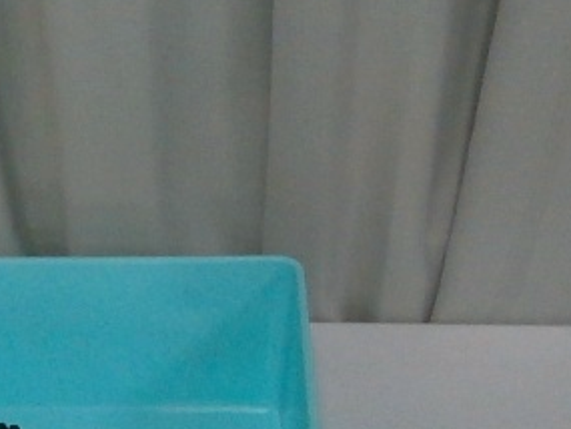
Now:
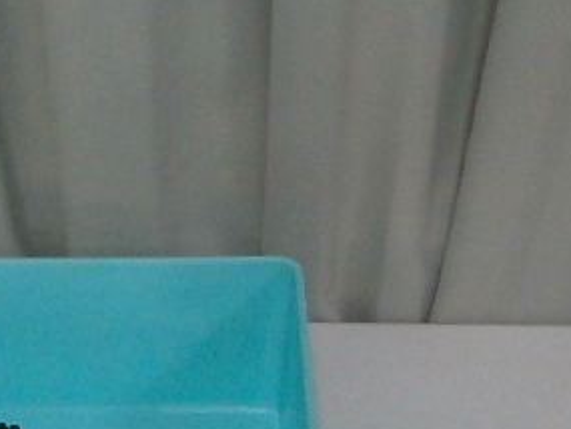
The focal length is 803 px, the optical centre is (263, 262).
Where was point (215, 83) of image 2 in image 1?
[216, 82]
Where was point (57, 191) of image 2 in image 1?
[57, 190]
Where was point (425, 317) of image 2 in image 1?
[427, 317]
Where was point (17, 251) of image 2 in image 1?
[17, 250]
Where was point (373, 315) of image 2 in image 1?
[375, 315]
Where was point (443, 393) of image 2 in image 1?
[444, 394]
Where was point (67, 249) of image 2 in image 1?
[67, 248]
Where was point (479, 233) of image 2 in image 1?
[481, 233]
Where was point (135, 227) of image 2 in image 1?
[136, 227]
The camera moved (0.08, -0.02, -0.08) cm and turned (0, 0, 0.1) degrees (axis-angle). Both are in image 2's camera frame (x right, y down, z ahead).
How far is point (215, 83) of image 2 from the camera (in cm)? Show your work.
Match in image 1: (216, 82)
Lens distortion: small
With the camera's turn undone = (216, 82) rotated by (0, 0, -0.1) degrees = (216, 82)
Disparity in x = 216 - 215 = 1 px, too small to triangulate
Depth ≈ 44.9 cm
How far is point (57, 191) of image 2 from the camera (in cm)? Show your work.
Match in image 1: (57, 190)
Lens distortion: small
With the camera's turn undone = (57, 190) rotated by (0, 0, -0.1) degrees = (57, 190)
Disparity in y = 190 - 191 = -1 px, too small to triangulate
Depth ≈ 48.9 cm
